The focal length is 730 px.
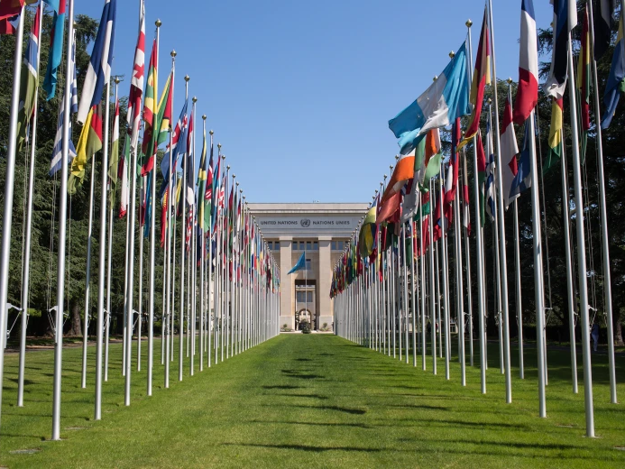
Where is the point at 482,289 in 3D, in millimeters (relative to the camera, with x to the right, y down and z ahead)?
(4367, 1405, 18781)

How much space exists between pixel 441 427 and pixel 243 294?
111 feet

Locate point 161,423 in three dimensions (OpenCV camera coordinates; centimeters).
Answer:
(-290, 364, 1408)

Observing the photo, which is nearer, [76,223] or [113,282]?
[76,223]

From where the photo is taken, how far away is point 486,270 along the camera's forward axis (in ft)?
182

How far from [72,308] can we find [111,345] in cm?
495

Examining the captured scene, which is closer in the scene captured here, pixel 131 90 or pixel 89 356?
pixel 131 90

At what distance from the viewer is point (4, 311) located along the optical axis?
36.7ft

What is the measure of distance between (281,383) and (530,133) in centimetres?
1080

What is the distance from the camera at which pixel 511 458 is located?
1054cm

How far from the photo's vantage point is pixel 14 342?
165ft

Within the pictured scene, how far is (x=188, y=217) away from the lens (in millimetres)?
26705

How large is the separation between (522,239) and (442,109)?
122ft

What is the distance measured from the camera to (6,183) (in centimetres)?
1077

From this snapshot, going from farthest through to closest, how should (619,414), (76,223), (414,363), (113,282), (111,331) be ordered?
(111,331)
(113,282)
(76,223)
(414,363)
(619,414)

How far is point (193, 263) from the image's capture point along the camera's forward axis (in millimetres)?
26954

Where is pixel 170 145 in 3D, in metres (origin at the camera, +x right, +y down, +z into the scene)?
(-4.17, -2.62, 21.52)

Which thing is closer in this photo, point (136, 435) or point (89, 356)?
point (136, 435)

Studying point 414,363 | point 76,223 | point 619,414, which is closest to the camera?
point 619,414

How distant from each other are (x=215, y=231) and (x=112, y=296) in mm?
22427

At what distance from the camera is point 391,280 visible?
1493 inches

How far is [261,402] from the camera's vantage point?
17302 millimetres

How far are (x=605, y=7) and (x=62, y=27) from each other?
9.80 metres
